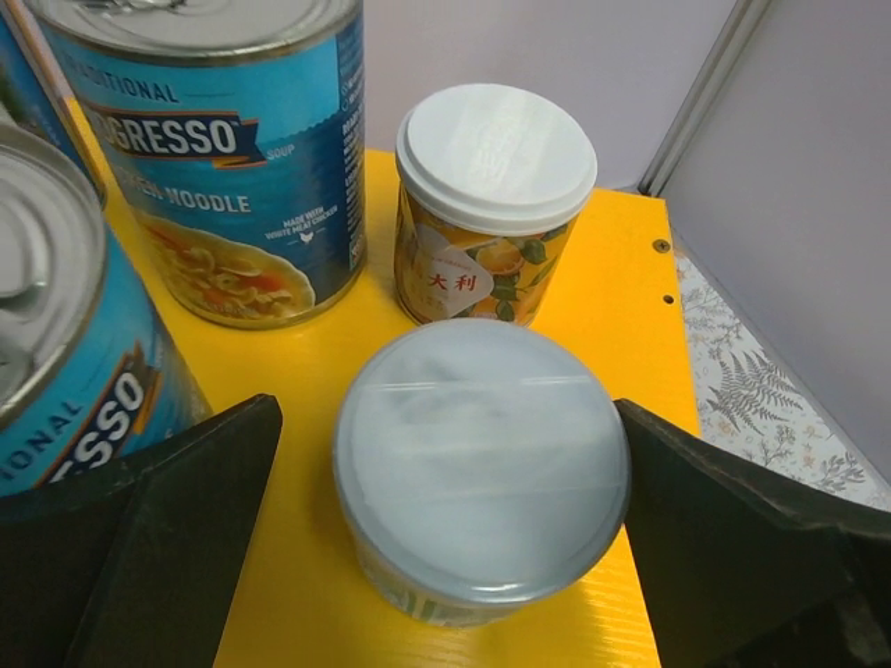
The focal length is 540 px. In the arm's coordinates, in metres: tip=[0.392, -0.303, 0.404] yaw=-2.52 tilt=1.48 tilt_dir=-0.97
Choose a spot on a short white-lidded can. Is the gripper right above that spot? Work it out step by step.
Short white-lidded can: pixel (483, 469)
Where the gripper would land: (434, 409)
Offset right in the picture ≈ 0.009 m
Offset up in the picture ≈ -0.026 m
Picture right, in the arm's axes = (cos(yaw), sin(yaw)) = (cos(-2.52), sin(-2.52)) = (-0.813, -0.582)
Picture up, in the arm's axes = (-sin(yaw), cos(yaw)) = (0.582, -0.813)
Move = offset right · picture right + offset up · picture up = 0.009 · (-0.813, -0.582) + (-0.026) · (0.582, -0.813) = (-0.022, 0.016) m
Goal = tip + move = (0.392, -0.303) + (-0.022, 0.016) = (0.370, -0.287) m
Length of the move = √((-0.022)² + 0.016²) = 0.027 m
Lined up (within 0.02 m)? 0.027 ≥ 0.02, so no
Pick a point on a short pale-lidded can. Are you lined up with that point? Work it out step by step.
Short pale-lidded can: pixel (496, 163)
Where the gripper would land: (434, 409)
Offset right in the picture ≈ 0.015 m
Offset up in the picture ≈ 0.071 m
Picture right, in the arm's axes = (cos(yaw), sin(yaw)) = (cos(-2.52), sin(-2.52)) = (-0.813, -0.582)
Picture up, in the arm's axes = (-sin(yaw), cos(yaw)) = (0.582, -0.813)
Move = offset right · picture right + offset up · picture up = 0.015 · (-0.813, -0.582) + 0.071 · (0.582, -0.813) = (0.029, -0.066) m
Goal = tip + move = (0.392, -0.303) + (0.029, -0.066) = (0.421, -0.369) m
Length of the move = √(0.029² + (-0.066)²) = 0.072 m
Lined up (within 0.02 m)? 0.072 ≥ 0.02, so no
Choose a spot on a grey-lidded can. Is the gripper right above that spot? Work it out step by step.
Grey-lidded can: pixel (224, 105)
Where the gripper would land: (434, 409)
Offset right in the picture ≈ -0.058 m
Offset up in the picture ≈ 0.054 m
Picture right, in the arm's axes = (cos(yaw), sin(yaw)) = (cos(-2.52), sin(-2.52)) = (-0.813, -0.582)
Picture up, in the arm's axes = (-sin(yaw), cos(yaw)) = (0.582, -0.813)
Move = offset right · picture right + offset up · picture up = -0.058 · (-0.813, -0.582) + 0.054 · (0.582, -0.813) = (0.079, -0.010) m
Goal = tip + move = (0.392, -0.303) + (0.079, -0.010) = (0.471, -0.313) m
Length of the move = √(0.079² + (-0.010)²) = 0.080 m
Lined up (within 0.02 m)? 0.080 ≥ 0.02, so no
